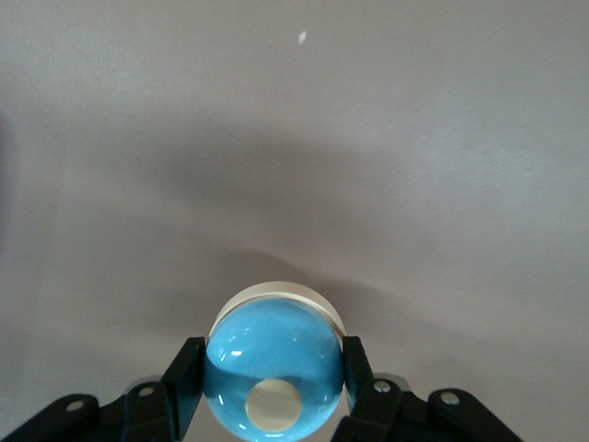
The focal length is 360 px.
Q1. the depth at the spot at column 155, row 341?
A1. 22.5 centimetres from the camera.

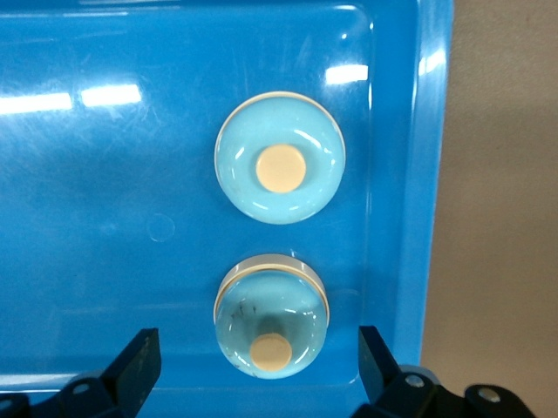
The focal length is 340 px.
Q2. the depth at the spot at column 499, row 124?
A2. 17.3 centimetres from the camera.

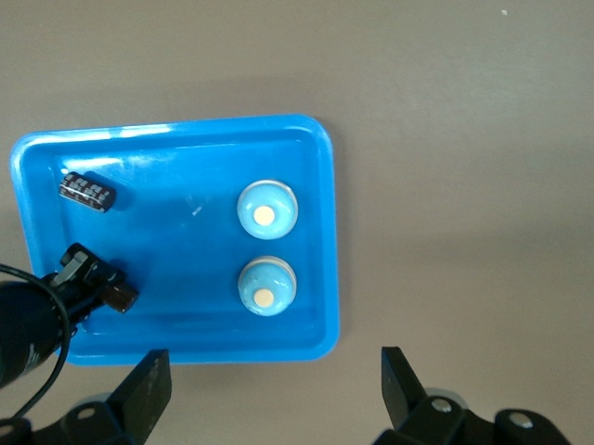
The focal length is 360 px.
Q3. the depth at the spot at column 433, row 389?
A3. 43.1 centimetres from the camera.

